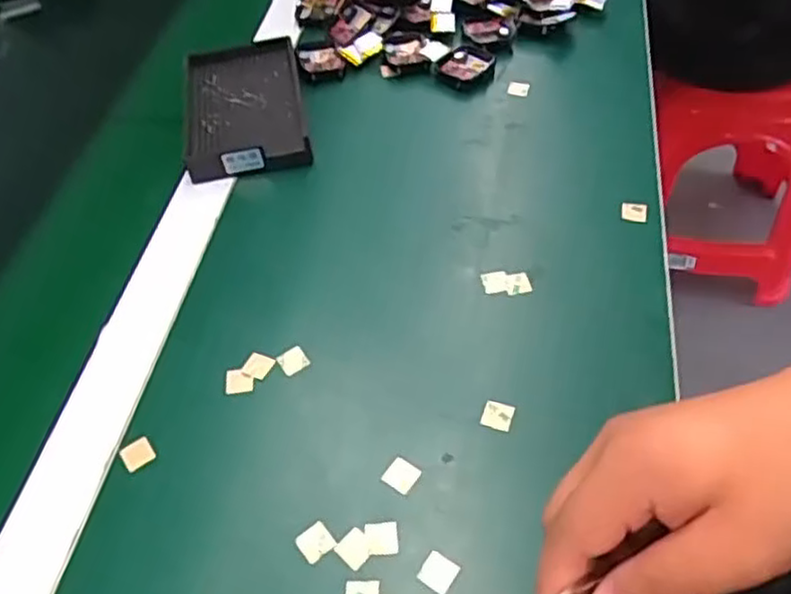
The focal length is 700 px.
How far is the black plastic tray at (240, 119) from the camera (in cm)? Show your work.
Edges: (229, 48), (251, 174)
True size: about 9.9 cm
Size in the image = sqrt((251 - 229)^2 + (174 - 48)^2) = 128 px
Distance from the camera = focal length * true size / size in the image = 700 * 9.9 / 128 = 54.1 cm
